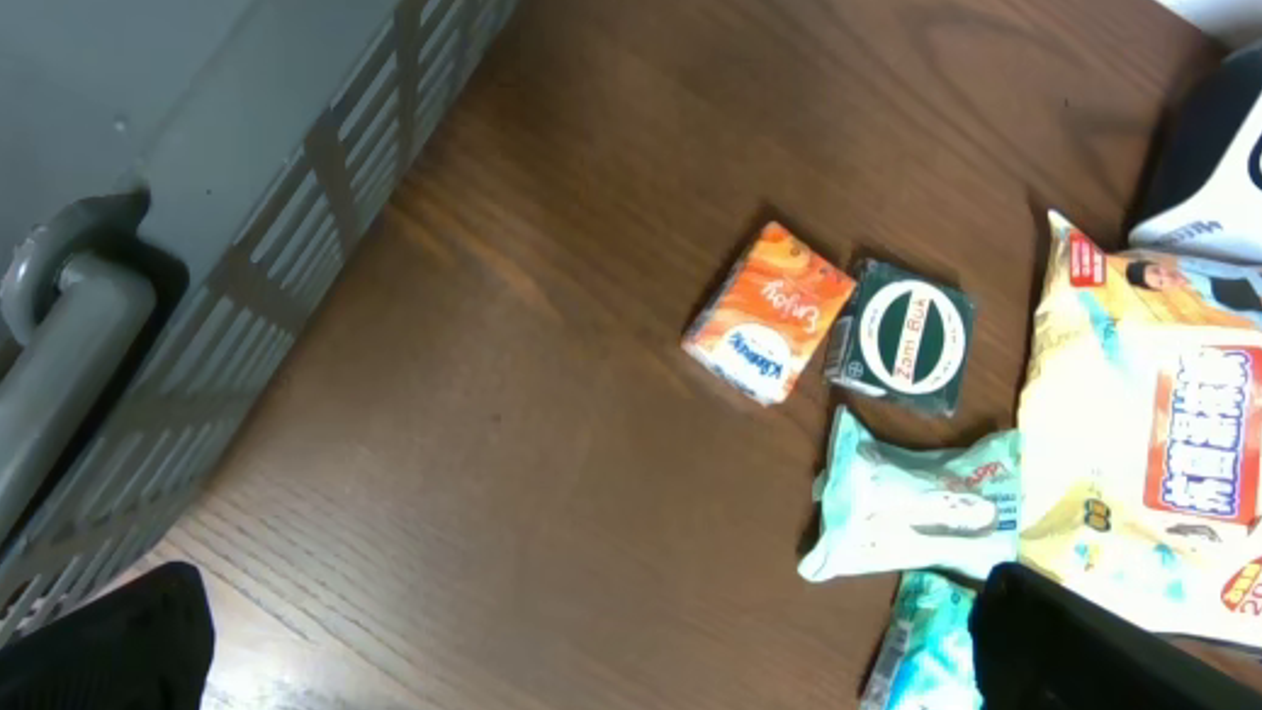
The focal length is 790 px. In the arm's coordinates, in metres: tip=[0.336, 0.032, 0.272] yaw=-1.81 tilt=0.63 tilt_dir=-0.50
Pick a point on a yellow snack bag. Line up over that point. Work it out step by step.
Yellow snack bag: pixel (1165, 417)
Where the gripper would land: (466, 493)
Offset right in the image ≈ 0.329 m
Offset up in the image ≈ 0.040 m
Image right, in the arm's axes = (cos(yaw), sin(yaw)) = (cos(-1.81), sin(-1.81)) = (-0.237, -0.972)
Image up, in the arm's axes = (-sin(yaw), cos(yaw)) = (0.972, -0.237)
Move = offset right · image right + offset up · image up = 0.329 · (-0.237, -0.972) + 0.040 · (0.972, -0.237) = (-0.039, -0.329) m
Target = tip + move = (0.336, 0.032) + (-0.039, -0.329) = (0.297, -0.297) m
Length of the move = √((-0.039)² + (-0.329)²) = 0.331 m
Already lined up (within 0.02 m)? 0.331 ≥ 0.02, so no
